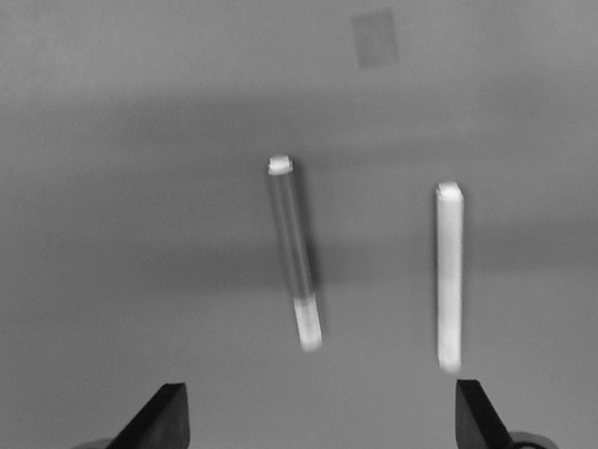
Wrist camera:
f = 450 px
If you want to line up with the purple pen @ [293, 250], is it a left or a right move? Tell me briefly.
Left for the purple pen @ [293, 250].
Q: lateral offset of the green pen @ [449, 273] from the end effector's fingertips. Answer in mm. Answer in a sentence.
That's 74 mm to the right.
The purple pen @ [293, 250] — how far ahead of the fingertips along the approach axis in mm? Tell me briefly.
Around 137 mm forward.
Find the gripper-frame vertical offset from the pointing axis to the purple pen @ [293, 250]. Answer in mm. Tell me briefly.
About 29 mm up.
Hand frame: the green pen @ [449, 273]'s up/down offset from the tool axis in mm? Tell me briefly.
14 mm up.
